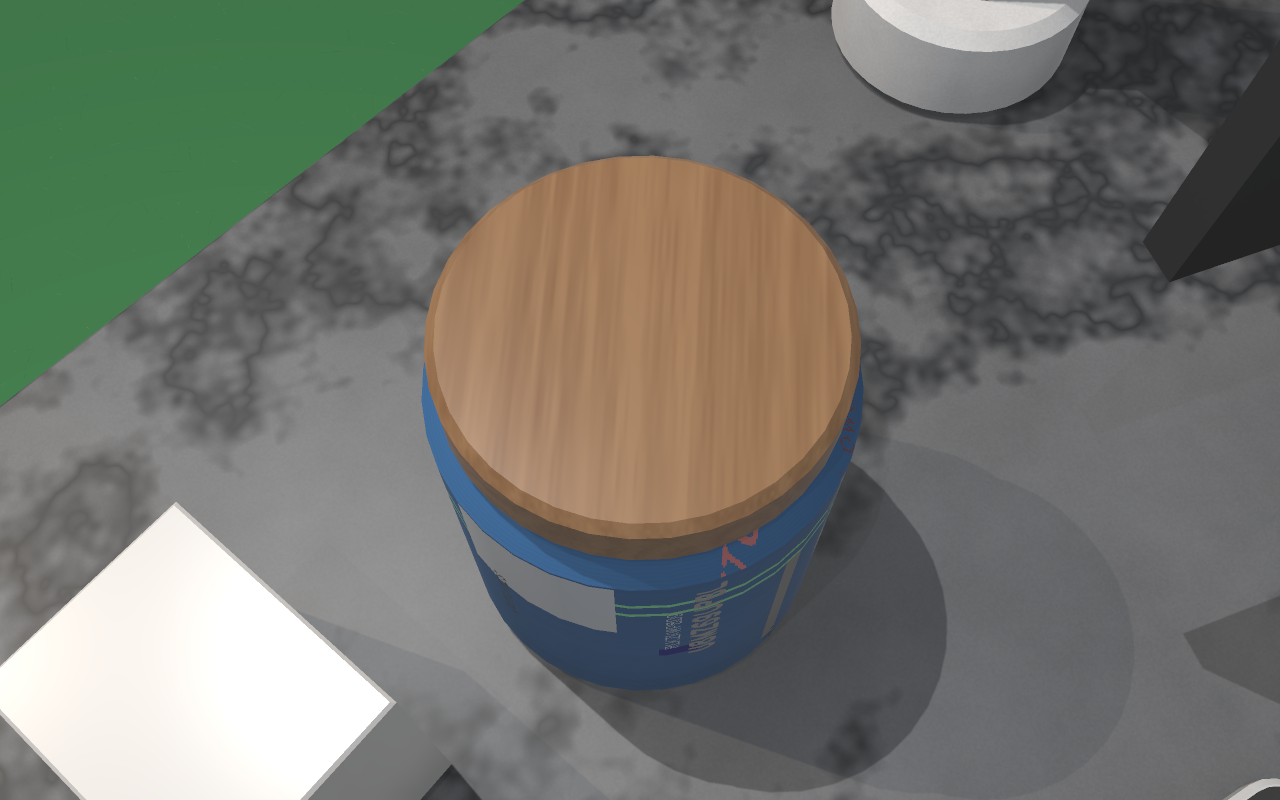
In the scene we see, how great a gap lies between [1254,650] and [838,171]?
0.173 metres

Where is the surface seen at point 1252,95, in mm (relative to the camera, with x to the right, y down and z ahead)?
(80, -40, 156)

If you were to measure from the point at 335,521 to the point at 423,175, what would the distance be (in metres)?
0.112

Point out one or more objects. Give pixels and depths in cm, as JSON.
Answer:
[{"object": "jar", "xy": [642, 412], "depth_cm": 20.5}]

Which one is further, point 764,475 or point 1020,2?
point 1020,2

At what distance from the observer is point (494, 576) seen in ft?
0.815

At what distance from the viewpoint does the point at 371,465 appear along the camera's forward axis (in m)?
0.318

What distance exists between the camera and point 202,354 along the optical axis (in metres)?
0.332

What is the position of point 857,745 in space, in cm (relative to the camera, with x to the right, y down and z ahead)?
(5.2, 8.3, 28.6)

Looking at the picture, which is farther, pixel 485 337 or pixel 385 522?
pixel 385 522

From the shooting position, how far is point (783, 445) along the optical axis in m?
0.202

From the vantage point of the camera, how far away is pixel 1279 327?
1.100 feet

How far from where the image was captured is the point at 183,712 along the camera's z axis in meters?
0.218

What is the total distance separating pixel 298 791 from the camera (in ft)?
0.696

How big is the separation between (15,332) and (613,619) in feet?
3.311

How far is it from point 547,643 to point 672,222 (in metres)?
0.103

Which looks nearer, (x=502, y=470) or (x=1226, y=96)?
(x=502, y=470)

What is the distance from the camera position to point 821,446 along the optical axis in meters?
0.203
